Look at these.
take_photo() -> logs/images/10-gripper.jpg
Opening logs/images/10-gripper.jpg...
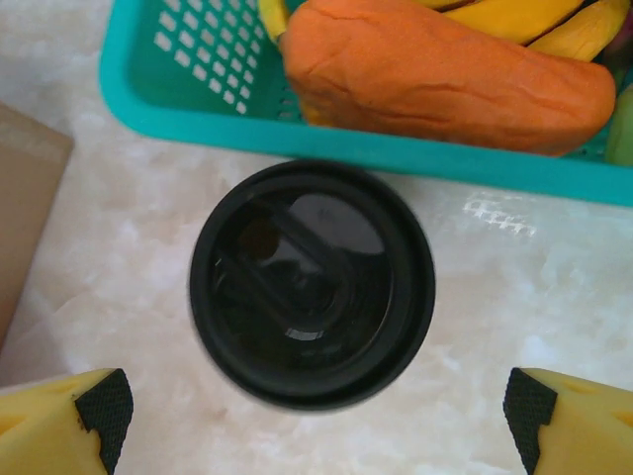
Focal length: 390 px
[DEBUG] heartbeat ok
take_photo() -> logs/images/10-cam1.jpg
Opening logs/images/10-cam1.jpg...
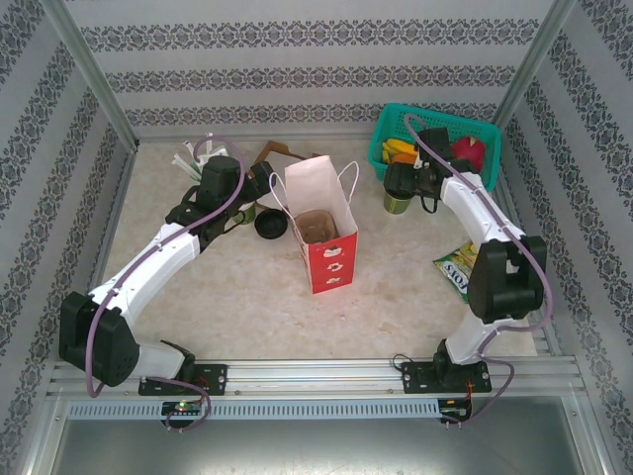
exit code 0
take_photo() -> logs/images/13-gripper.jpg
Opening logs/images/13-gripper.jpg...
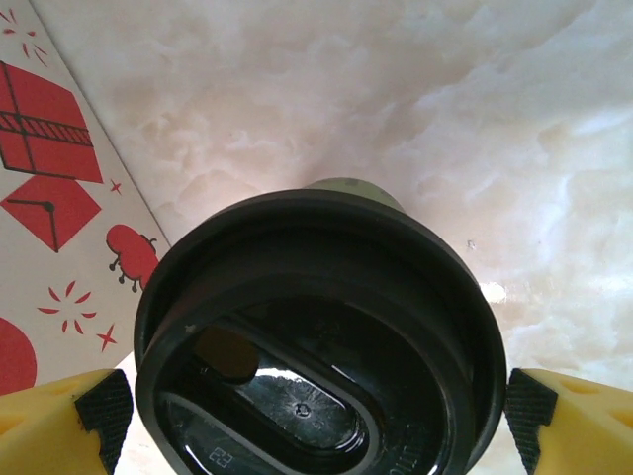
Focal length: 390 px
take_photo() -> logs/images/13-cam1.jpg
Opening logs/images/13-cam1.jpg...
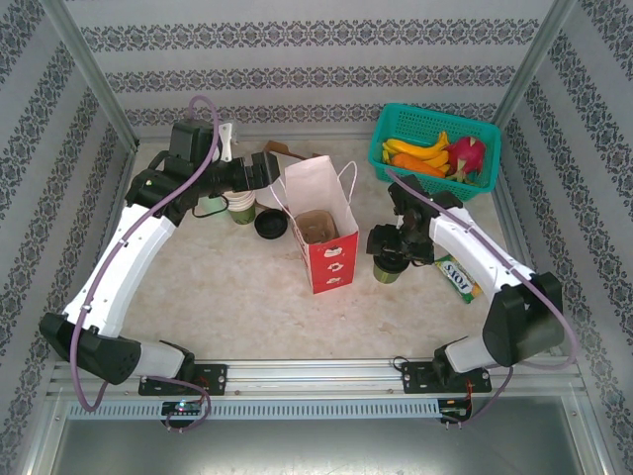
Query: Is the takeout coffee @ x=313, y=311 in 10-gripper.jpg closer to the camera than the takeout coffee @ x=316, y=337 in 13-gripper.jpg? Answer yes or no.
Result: no
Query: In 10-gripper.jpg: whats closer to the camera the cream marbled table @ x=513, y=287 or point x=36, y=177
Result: the cream marbled table @ x=513, y=287
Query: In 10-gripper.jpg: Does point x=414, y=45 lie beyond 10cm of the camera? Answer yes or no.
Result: yes
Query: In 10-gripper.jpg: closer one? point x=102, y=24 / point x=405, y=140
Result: point x=405, y=140
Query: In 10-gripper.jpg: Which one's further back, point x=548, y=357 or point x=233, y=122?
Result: point x=548, y=357
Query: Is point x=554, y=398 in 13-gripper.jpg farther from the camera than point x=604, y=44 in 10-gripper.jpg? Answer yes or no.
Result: no
